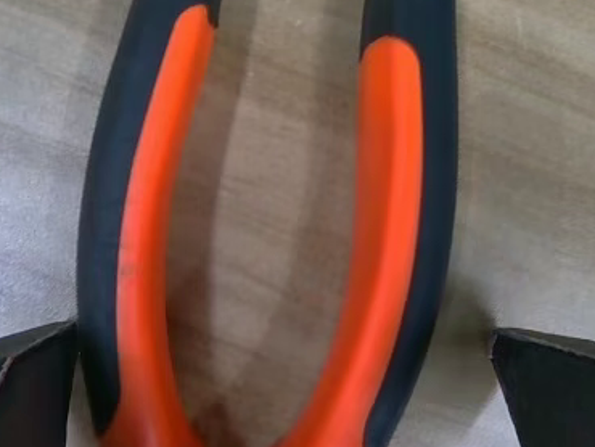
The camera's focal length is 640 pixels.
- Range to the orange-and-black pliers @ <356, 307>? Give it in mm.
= 93
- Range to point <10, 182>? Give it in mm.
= 101
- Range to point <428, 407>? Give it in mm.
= 109
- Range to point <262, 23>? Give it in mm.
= 109
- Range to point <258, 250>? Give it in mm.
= 106
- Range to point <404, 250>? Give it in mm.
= 91
